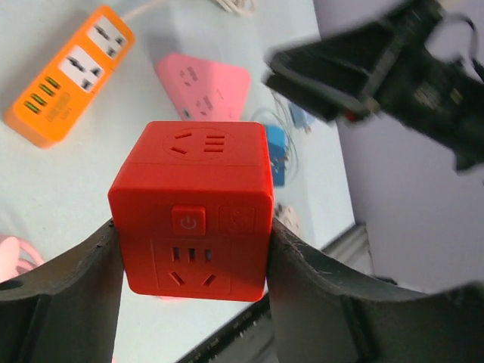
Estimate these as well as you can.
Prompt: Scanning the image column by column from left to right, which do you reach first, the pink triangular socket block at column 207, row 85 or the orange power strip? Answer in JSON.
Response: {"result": "the orange power strip"}

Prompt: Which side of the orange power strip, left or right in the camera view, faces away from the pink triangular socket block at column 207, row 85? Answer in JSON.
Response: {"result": "left"}

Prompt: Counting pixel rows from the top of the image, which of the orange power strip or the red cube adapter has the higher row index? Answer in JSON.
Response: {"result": "the red cube adapter"}

